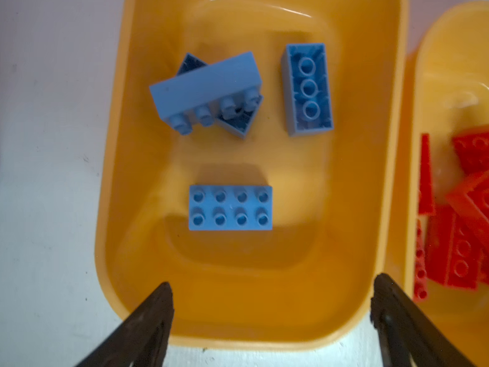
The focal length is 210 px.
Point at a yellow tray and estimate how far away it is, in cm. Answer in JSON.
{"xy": [275, 289], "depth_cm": 16.6}
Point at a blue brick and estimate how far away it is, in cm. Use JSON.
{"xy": [223, 207], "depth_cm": 16.0}
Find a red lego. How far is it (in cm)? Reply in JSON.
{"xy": [425, 191], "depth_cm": 17.4}
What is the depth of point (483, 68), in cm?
18.7
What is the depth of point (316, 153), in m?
0.187
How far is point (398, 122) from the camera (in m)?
0.127
